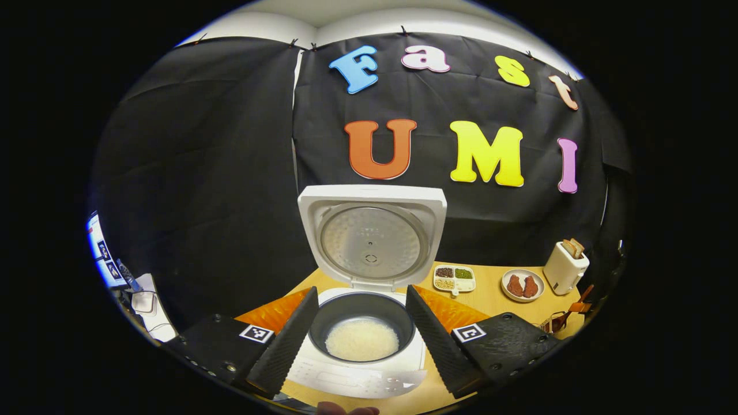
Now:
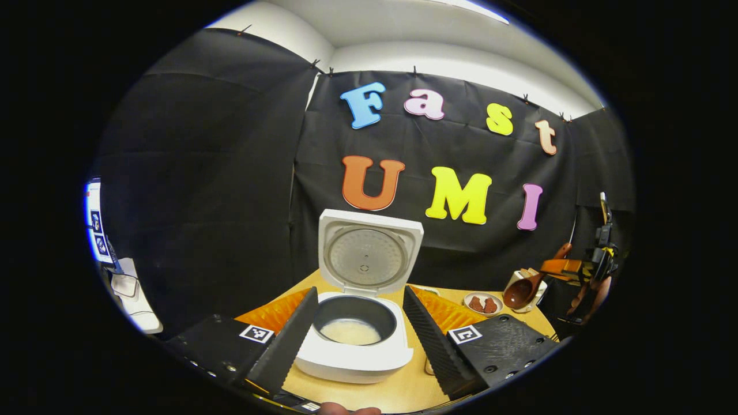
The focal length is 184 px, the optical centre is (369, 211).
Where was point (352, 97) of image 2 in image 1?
[342, 63]
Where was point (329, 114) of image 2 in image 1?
[321, 85]
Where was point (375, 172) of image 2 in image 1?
[382, 135]
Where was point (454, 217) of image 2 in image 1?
[486, 179]
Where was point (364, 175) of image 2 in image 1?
[370, 140]
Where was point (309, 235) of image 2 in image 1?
hidden
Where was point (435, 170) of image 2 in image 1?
[453, 125]
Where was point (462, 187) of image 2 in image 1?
[490, 142]
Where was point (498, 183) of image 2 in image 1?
[530, 137]
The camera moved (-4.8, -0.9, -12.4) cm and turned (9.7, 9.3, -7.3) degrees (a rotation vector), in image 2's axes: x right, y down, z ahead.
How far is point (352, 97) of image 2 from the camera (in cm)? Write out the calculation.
Same point in image 1: (342, 63)
Lens distortion: too large to triangulate
Depth ≈ 84.6 cm
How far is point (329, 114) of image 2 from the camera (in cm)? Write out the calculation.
Same point in image 1: (321, 85)
Lens distortion: too large to triangulate
Depth ≈ 87.6 cm
